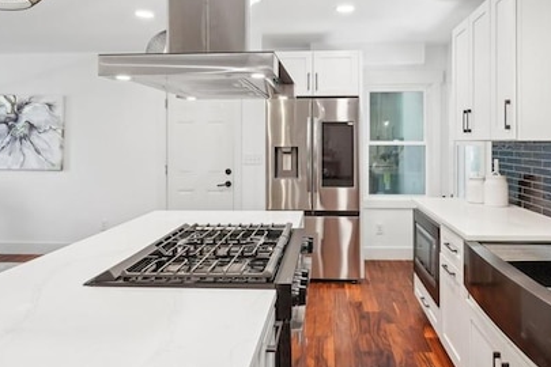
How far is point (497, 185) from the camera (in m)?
2.99
